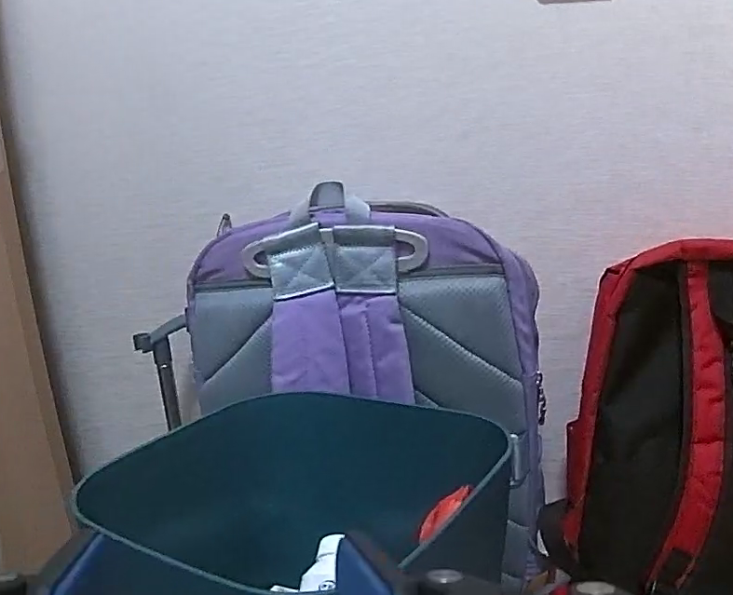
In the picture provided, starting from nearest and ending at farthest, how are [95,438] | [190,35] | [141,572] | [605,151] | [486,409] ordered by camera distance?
[141,572] < [486,409] < [605,151] < [190,35] < [95,438]

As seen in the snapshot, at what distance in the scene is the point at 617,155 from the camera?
673mm

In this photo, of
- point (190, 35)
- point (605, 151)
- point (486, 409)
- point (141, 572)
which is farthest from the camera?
point (190, 35)

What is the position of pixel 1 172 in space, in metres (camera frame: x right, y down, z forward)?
(-0.455, -0.171, 0.786)

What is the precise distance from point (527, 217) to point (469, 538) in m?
0.442

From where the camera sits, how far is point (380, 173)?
751 mm

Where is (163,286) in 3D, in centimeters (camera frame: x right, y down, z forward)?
(-25.7, -1.7, 85.7)

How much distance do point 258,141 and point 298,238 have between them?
266 mm

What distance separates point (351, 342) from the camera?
55.7 centimetres

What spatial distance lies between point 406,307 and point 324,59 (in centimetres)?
33.9

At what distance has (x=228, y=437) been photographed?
50.6 centimetres

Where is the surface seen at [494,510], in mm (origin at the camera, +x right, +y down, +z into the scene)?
(74, 116, 372)

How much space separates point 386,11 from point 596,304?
37.1 centimetres

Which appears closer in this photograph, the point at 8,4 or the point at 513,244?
the point at 513,244

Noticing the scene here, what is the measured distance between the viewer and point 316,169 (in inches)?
30.31

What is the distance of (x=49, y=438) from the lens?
2.808 ft

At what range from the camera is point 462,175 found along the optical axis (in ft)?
2.383

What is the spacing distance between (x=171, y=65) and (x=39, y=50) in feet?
0.698

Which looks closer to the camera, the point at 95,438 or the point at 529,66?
the point at 529,66

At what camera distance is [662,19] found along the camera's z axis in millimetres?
625

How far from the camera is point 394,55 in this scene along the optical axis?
0.717 meters

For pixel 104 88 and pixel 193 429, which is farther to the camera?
pixel 104 88

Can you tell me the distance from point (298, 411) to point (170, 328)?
315 millimetres
